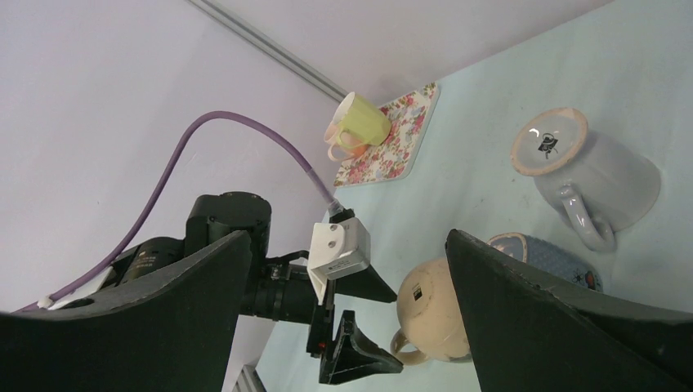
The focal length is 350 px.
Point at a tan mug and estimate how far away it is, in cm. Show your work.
Position in the image: (431, 331)
Endpoints: (410, 272), (432, 357)
Span in pixels = sqrt((432 - 410)^2 + (357 - 272)^2) = 88 px
Real span ≈ 8.3 cm
Depth = focal length * real span / span in pixels = 350 * 8.3 / 88 = 33.0 cm
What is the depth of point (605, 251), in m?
0.294
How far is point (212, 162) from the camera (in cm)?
82.1
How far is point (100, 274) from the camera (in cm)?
34.1
